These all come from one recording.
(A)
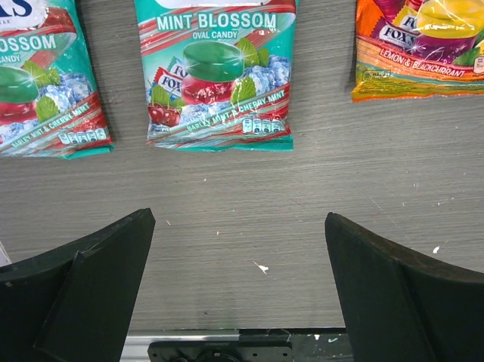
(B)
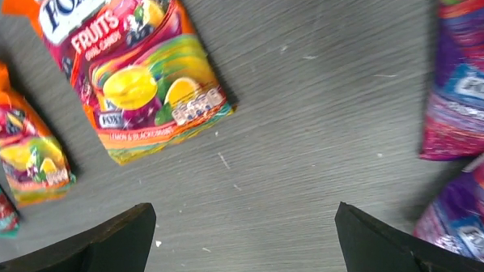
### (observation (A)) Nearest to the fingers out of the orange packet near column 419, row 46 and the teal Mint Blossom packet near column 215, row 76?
teal Mint Blossom packet

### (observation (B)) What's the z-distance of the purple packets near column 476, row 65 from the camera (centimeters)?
15.3

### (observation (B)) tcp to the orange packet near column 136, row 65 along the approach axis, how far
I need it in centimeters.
12.5

